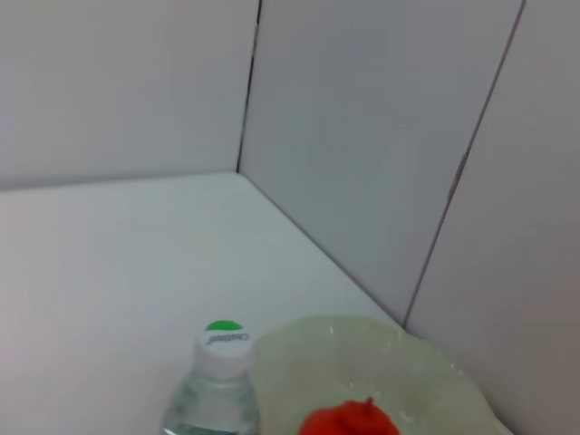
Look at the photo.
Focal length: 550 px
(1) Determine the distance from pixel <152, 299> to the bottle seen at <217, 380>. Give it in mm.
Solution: 310 mm
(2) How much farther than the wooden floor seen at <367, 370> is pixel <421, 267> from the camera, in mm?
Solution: not in this picture
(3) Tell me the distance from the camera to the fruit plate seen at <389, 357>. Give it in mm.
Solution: 520 mm
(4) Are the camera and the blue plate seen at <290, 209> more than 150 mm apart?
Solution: no blue plate visible
